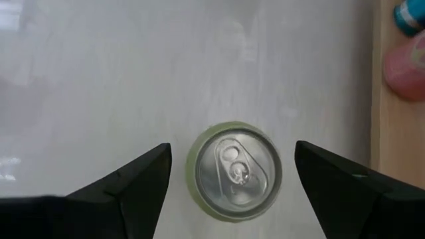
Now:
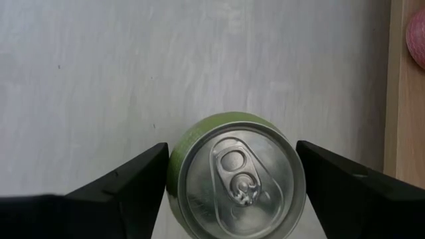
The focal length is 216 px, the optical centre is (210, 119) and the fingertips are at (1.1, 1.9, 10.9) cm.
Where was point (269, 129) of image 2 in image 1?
[258, 133]
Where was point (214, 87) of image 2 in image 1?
[227, 106]
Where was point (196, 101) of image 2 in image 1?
[212, 116]
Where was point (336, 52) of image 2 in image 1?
[330, 81]
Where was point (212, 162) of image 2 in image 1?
[217, 155]
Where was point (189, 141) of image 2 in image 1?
[200, 141]
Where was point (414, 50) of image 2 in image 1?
[390, 81]
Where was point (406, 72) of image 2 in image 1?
[385, 97]
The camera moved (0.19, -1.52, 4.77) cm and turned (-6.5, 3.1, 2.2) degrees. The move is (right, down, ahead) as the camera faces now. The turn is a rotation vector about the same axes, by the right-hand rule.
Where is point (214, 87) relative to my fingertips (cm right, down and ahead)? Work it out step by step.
Same point in image 1: (227, 106)
Lens distortion: small
With the camera's turn undone = (227, 106) rotated by (6.5, -3.1, -2.2) degrees = (214, 81)
Disparity in y = 81 - 87 = -6 px, too small to triangulate
Depth by eye ≈ 21.6 cm
Right of the camera = (x - centre x) · depth / focal length = (214 - 210) · 21.6 / 216 = 0.4 cm
Down from the camera = (y - centre y) · depth / focal length = (87 - 119) · 21.6 / 216 = -3.2 cm
Offset = (right, down, depth) - fingertips = (0.4, -3.2, 21.6) - (1.1, 1.9, 10.9) = (-0.7, -5.1, 10.7) cm
Between the fingers? no
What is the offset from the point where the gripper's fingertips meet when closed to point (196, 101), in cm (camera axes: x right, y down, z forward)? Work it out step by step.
Same point in image 1: (212, 116)
Lens distortion: small, but there's too little parallax to triangulate reliably
Depth by eye ≈ 21.3 cm
Right of the camera = (x - centre x) · depth / focal length = (196 - 210) · 21.3 / 216 = -1.4 cm
Down from the camera = (y - centre y) · depth / focal length = (101 - 119) · 21.3 / 216 = -1.8 cm
Offset = (right, down, depth) - fingertips = (-1.4, -1.8, 21.3) - (1.1, 1.9, 10.9) = (-2.5, -3.7, 10.4) cm
Between the fingers? no
